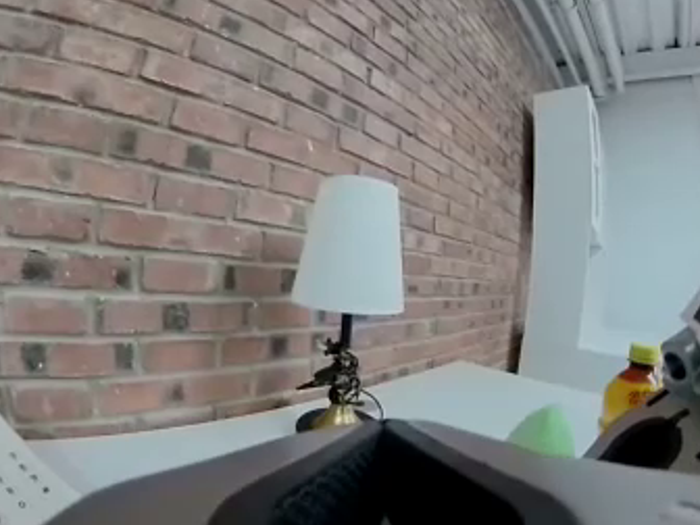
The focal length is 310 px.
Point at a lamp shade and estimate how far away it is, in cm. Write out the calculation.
Location: (353, 242)
Endpoints: (347, 176), (347, 311)
Span in pixels = 311 − 176 = 135 px
Physical span ≈ 17.4 cm
Distance from the camera = focal length × physical span ÷ span in pixels = 310 × 17.4 ÷ 135 = 40.0 cm
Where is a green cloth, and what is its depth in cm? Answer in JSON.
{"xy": [546, 432], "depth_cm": 17.5}
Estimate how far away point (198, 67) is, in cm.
39.1
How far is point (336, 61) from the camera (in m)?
0.58
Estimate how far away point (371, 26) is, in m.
0.65
